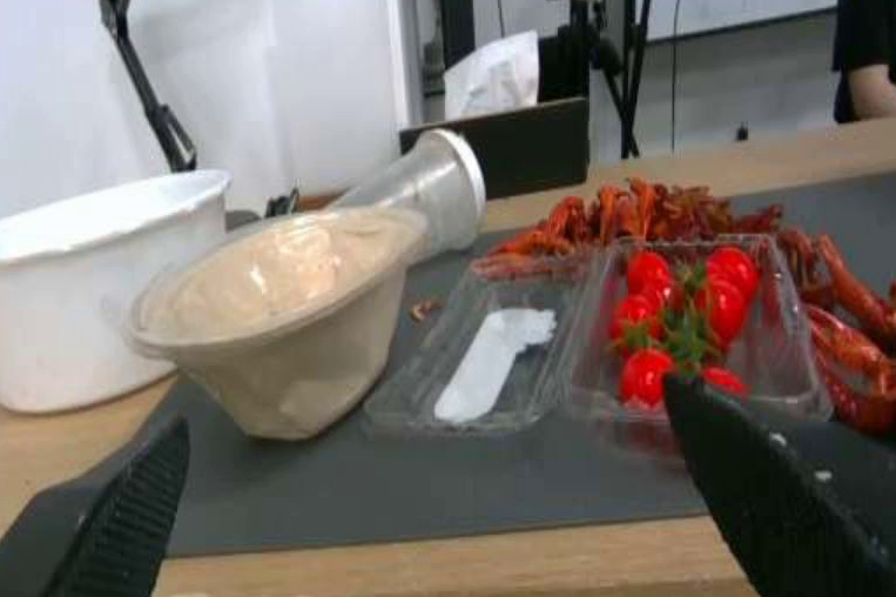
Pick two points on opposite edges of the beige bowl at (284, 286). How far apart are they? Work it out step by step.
True size ~ 13.0 cm
Edge pixels: (228, 242), (384, 363)
Size in pixels = sqrt((384 - 228)**2 + (363 - 242)**2) = 197 px
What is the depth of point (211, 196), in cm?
41.4
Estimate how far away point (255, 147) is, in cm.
83.4
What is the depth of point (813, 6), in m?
2.212
